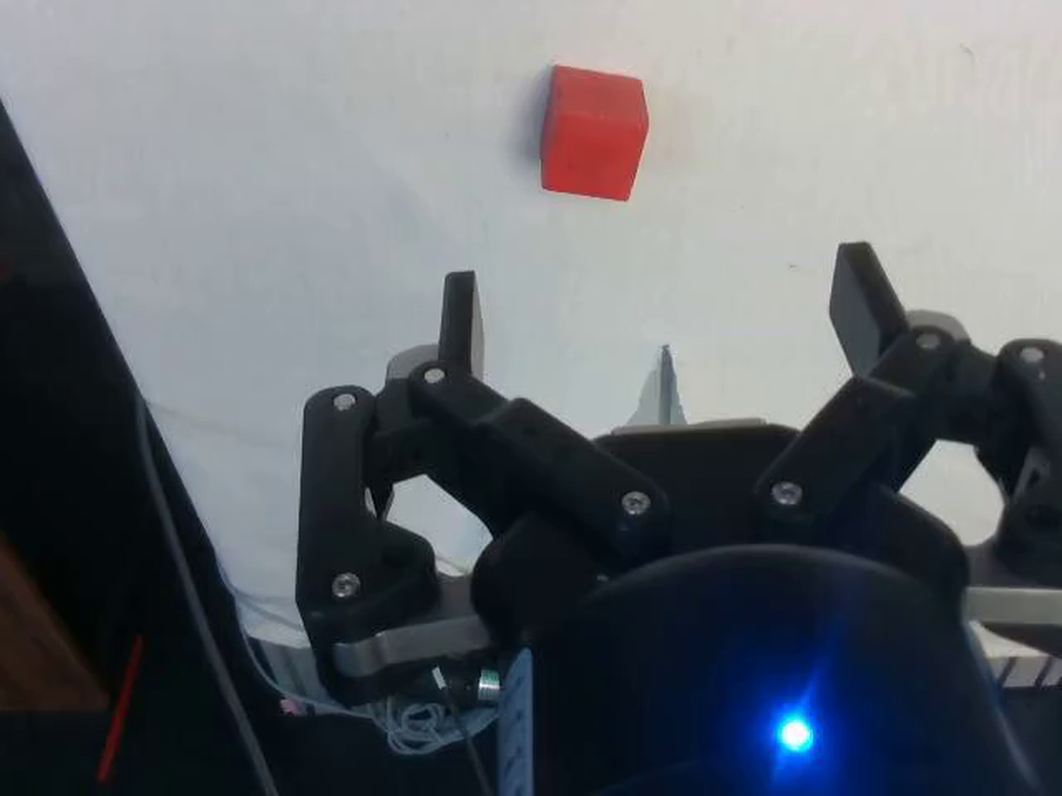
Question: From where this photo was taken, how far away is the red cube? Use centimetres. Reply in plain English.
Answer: Looks like 52.8 cm.

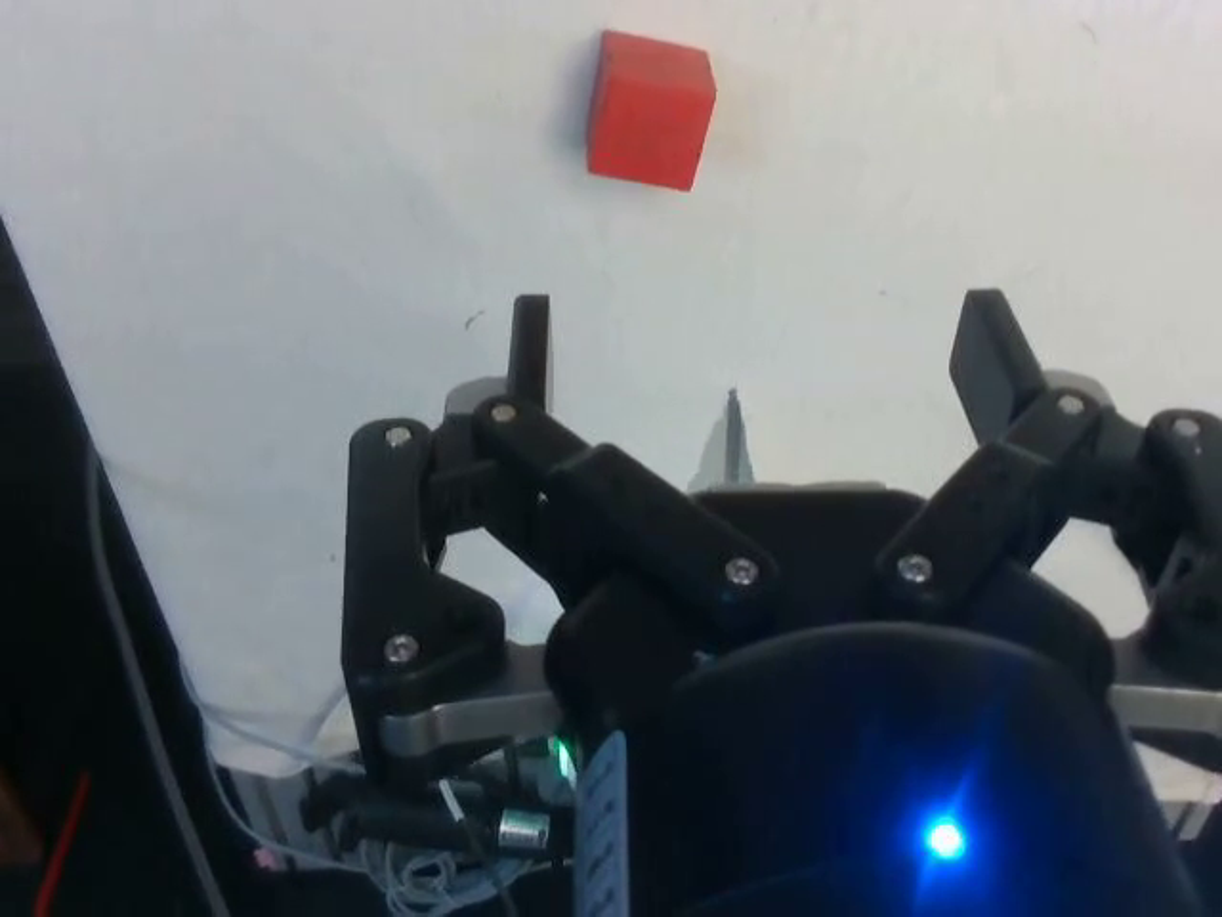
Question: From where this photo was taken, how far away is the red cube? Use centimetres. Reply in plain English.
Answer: Looks like 50.5 cm.

